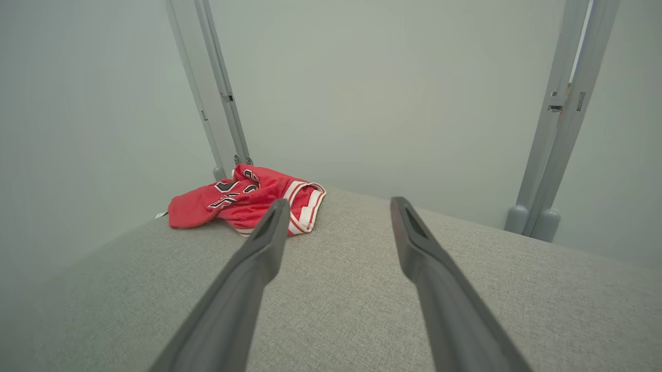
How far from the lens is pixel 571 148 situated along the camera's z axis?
46.1 centimetres

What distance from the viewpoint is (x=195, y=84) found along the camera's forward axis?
820mm

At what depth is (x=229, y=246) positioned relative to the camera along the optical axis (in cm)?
34.6

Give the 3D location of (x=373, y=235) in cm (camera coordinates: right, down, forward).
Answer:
(5.7, 6.6, 33.5)

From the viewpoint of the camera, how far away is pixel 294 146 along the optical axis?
844 mm

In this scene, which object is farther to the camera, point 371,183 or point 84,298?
point 371,183

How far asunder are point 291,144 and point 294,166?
7.6 cm

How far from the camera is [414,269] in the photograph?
83 mm

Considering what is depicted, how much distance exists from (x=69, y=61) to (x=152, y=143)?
255mm

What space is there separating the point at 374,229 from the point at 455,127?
1.166 ft

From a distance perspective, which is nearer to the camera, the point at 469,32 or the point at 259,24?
the point at 469,32

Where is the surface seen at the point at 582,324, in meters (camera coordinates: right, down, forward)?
(0.215, 0.119, 0.205)

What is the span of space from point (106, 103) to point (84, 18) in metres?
0.196

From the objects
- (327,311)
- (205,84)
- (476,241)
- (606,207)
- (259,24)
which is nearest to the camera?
(327,311)

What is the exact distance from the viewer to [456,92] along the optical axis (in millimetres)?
531

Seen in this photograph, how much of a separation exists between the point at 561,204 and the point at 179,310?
26.82 inches

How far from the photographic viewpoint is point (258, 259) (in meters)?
0.080

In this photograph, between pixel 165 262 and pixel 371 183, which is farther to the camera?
pixel 371 183

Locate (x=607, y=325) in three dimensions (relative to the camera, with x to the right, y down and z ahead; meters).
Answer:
(0.236, 0.120, 0.202)

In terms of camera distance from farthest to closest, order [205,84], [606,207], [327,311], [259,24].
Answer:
[205,84], [259,24], [606,207], [327,311]

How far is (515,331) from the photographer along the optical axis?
206mm

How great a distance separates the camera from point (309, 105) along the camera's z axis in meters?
0.746

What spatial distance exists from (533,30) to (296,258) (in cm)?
55.0
